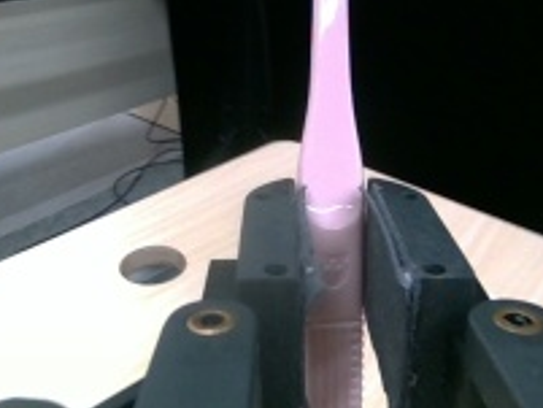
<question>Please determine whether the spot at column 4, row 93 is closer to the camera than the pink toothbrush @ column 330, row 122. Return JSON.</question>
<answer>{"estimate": false}</answer>
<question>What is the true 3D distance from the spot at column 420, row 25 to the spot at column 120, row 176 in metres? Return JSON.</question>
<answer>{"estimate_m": 1.12}</answer>
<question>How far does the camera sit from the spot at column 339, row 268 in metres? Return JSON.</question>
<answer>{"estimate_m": 0.10}</answer>
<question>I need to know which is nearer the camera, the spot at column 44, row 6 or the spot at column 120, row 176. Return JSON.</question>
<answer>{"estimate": "spot at column 44, row 6"}</answer>
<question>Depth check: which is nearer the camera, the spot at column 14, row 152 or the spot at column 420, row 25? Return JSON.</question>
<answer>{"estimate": "spot at column 420, row 25"}</answer>
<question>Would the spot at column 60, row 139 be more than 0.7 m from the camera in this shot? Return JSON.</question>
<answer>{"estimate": true}</answer>
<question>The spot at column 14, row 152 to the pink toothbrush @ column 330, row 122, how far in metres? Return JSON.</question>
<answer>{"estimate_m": 1.73}</answer>
